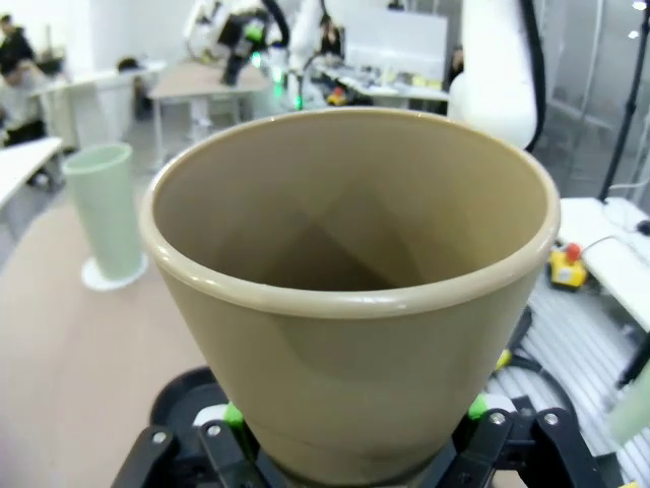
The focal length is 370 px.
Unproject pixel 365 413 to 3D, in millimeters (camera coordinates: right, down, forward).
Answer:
(7, 29, 62)

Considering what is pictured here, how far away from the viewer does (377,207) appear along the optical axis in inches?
4.61

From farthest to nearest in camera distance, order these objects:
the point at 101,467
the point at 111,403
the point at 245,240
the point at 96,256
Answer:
the point at 96,256, the point at 111,403, the point at 101,467, the point at 245,240

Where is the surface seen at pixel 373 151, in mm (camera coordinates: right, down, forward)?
(14, -29, 108)

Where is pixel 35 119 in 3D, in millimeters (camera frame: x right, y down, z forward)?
(-2419, -1095, 2275)

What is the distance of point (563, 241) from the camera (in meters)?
0.764

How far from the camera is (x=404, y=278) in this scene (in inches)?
5.04

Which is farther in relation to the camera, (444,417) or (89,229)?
(89,229)

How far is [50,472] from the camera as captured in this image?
219mm

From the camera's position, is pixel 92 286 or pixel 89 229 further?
pixel 92 286

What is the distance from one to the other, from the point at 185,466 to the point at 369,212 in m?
0.093

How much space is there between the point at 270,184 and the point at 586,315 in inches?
31.29

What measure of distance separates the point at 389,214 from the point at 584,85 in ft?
10.856

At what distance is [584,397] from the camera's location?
1.571 ft

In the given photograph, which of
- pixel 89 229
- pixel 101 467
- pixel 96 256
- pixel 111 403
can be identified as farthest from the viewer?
pixel 96 256

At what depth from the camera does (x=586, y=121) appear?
239.8 centimetres

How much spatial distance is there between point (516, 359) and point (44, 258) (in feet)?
2.552

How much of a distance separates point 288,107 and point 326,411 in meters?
1.963

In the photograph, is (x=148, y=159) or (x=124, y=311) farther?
(x=148, y=159)

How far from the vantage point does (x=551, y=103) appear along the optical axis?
2792 mm

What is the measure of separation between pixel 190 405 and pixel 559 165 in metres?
3.600

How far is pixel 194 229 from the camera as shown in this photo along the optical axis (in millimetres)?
89

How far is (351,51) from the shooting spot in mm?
1977
